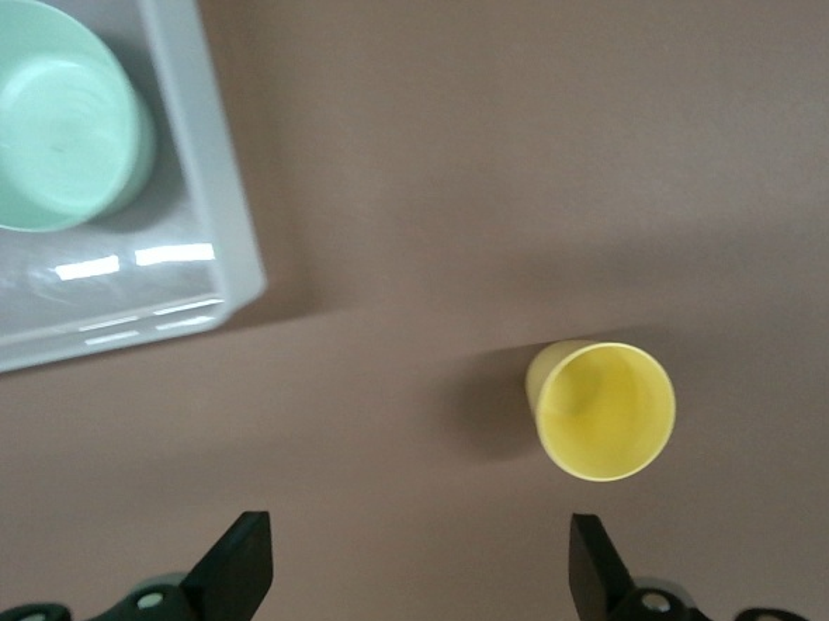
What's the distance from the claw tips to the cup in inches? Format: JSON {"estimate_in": 9.0}
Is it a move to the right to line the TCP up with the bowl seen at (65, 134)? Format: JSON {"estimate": false}
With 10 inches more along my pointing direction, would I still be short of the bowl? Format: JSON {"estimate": false}
